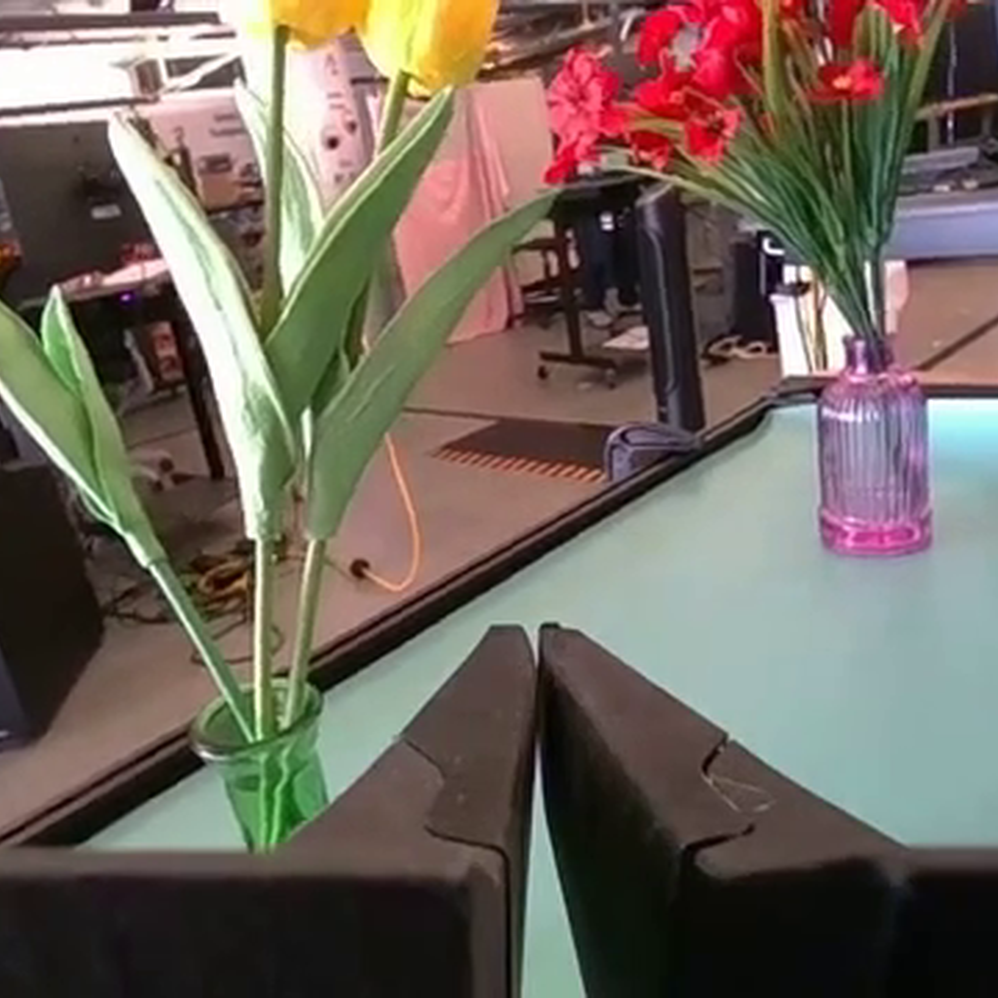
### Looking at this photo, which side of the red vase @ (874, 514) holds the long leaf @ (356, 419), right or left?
left

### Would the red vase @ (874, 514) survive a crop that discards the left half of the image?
yes

